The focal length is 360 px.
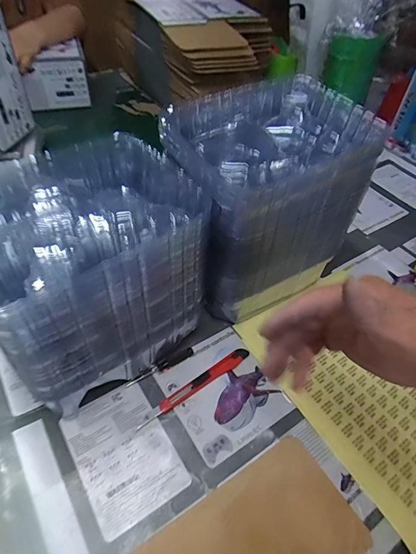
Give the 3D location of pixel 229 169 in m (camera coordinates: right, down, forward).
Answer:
(0.021, -0.106, 0.351)

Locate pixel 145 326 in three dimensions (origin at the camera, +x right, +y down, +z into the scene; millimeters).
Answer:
(-62, 49, 354)

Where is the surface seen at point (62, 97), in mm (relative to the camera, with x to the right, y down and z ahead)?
(-346, -429, 855)

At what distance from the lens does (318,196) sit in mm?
362

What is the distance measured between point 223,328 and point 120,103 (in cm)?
72.0

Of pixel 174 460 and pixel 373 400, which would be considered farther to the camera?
pixel 373 400

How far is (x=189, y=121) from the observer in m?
0.41

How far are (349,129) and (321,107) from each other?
4.4 centimetres

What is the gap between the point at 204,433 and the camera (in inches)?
15.09

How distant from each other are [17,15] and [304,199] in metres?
1.11

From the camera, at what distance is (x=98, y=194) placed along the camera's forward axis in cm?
40.4

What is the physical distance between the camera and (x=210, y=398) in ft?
1.34

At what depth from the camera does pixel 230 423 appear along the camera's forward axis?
39.3cm

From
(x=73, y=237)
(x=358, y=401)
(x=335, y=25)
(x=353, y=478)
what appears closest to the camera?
(x=73, y=237)

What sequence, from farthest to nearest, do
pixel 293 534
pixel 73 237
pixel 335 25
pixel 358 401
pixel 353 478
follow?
pixel 335 25 → pixel 358 401 → pixel 353 478 → pixel 293 534 → pixel 73 237

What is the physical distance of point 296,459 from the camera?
0.37 meters

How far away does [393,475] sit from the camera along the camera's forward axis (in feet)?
1.18

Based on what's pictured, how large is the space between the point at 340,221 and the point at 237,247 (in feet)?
0.50

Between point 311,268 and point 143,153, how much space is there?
0.26 m

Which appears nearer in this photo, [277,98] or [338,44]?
[277,98]

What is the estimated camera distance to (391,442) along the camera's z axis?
0.38 metres

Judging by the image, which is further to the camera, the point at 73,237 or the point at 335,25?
the point at 335,25

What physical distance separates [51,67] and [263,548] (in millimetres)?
952
